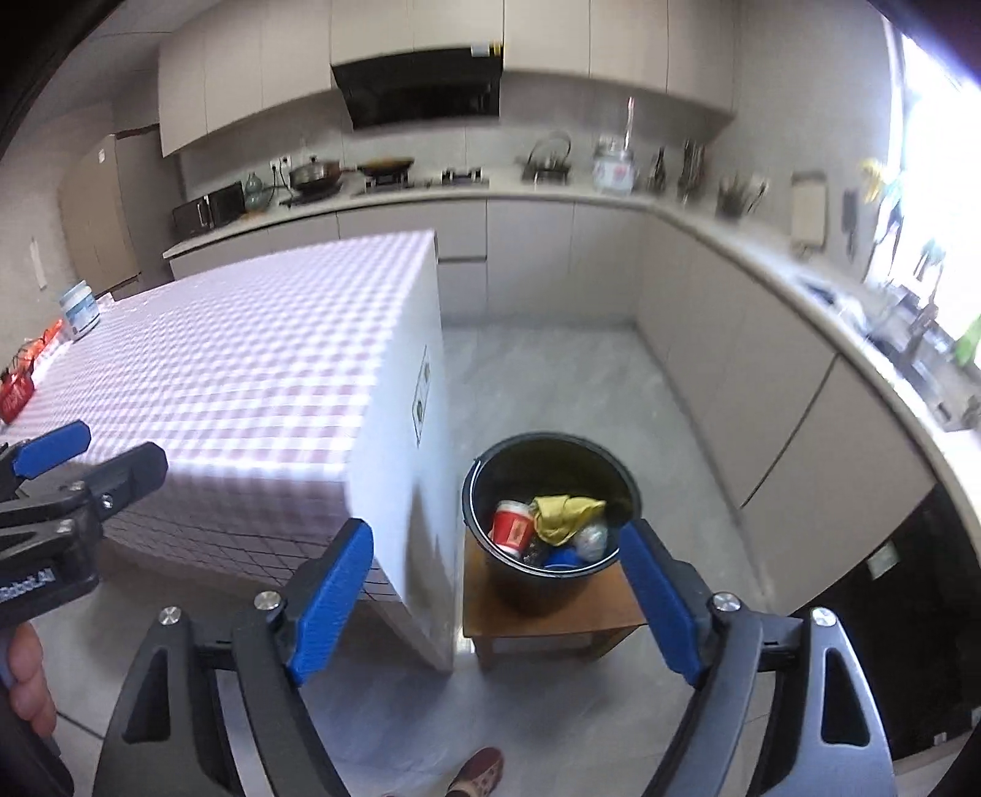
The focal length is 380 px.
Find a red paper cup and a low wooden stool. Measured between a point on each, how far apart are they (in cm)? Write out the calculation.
Red paper cup: pixel (512, 526), depth ≈ 57.0 cm
Low wooden stool: pixel (555, 619), depth ≈ 59.3 cm
Offset in the image plane ≈ 20.1 cm
Depth offset = 59.3 − 57.0 = 2.3 cm
Total distance = √(offset in the image plane² + depth offset²) = √(20.1² + 2.3²) = 20.2 cm
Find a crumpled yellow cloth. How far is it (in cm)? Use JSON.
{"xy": [561, 512], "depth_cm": 56.2}
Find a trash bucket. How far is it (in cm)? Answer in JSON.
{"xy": [491, 472], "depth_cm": 56.2}
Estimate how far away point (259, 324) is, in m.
0.462
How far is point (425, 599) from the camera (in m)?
0.604
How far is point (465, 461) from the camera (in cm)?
142.6
